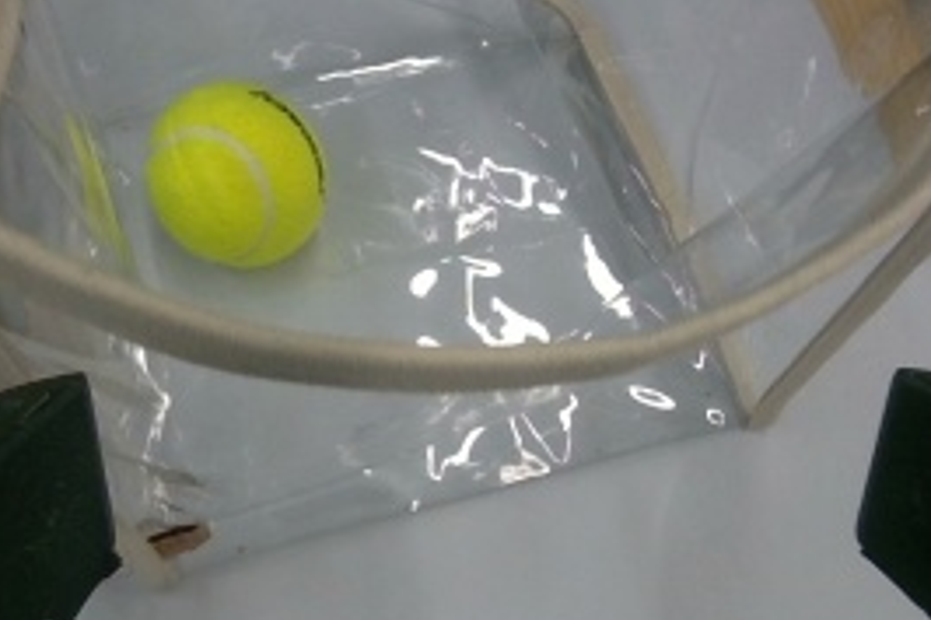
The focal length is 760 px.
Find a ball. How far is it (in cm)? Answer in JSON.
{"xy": [236, 173], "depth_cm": 26.4}
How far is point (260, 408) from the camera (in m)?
0.300
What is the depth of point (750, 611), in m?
0.287
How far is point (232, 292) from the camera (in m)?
0.313
